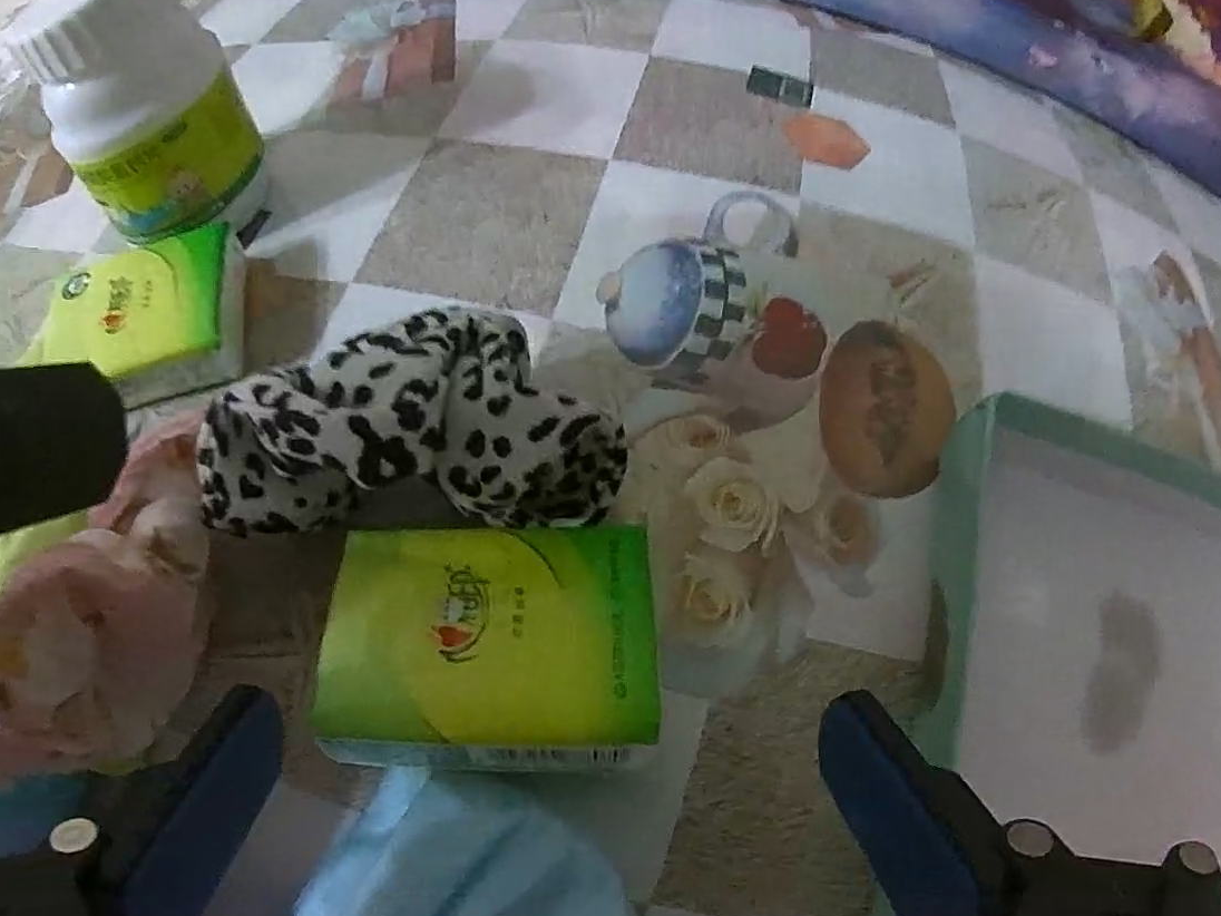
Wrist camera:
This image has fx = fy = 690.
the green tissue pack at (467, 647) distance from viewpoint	12.1cm
